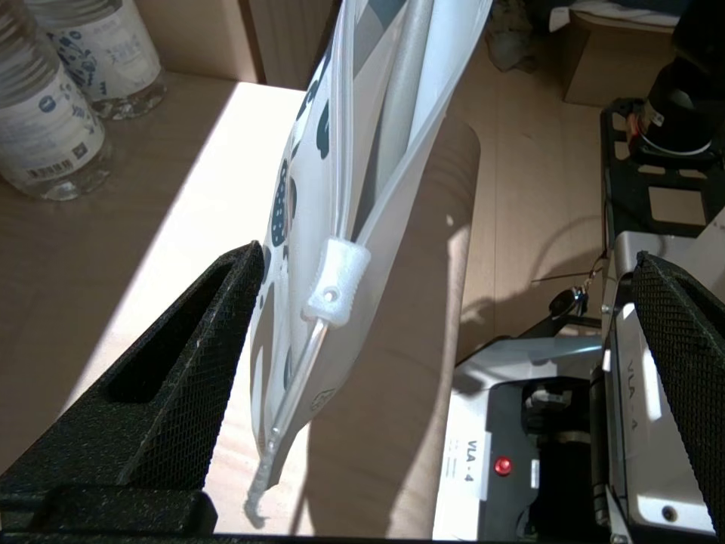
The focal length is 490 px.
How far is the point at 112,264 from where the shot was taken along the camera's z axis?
13.02 inches

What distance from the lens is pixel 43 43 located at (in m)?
0.296

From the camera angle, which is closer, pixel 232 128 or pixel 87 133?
pixel 87 133

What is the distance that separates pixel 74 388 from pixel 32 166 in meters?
0.143

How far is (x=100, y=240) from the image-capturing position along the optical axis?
1.119ft

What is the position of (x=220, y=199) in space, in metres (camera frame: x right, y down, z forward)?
(-0.099, -0.050, 0.356)

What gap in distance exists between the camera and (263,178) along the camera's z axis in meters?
0.365

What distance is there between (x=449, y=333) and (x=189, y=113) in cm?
27.0

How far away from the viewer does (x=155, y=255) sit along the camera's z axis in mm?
333

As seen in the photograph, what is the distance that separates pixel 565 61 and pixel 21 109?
1.639 meters

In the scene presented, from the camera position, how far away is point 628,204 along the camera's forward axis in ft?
1.694

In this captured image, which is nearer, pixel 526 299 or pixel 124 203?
pixel 124 203

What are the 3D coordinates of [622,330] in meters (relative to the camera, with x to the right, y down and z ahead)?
(0.249, 0.056, 0.444)

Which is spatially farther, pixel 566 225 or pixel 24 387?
pixel 566 225

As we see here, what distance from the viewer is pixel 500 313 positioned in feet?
3.803

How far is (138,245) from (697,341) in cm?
32.9

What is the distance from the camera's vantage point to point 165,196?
35.9 centimetres

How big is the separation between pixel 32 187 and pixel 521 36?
5.577 feet

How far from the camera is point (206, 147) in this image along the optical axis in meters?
0.383

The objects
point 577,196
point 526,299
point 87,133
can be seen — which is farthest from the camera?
point 577,196

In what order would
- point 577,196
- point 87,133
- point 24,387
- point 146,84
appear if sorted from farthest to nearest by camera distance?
point 577,196 > point 146,84 > point 87,133 > point 24,387

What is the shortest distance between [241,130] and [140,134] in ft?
0.247

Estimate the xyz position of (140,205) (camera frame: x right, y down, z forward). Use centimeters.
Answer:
(-15.3, -4.6, 35.6)
